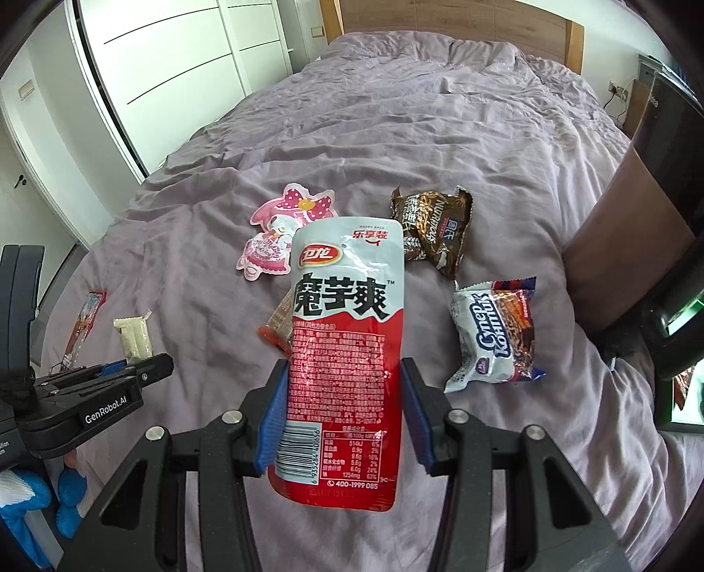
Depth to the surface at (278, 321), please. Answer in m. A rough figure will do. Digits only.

0.21

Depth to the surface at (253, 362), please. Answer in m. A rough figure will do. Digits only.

0.20

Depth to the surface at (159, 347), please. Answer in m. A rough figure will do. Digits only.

0.22

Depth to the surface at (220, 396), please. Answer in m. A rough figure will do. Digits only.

0.19

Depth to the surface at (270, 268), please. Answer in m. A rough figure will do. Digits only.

0.24

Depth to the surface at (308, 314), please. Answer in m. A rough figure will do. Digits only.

0.12

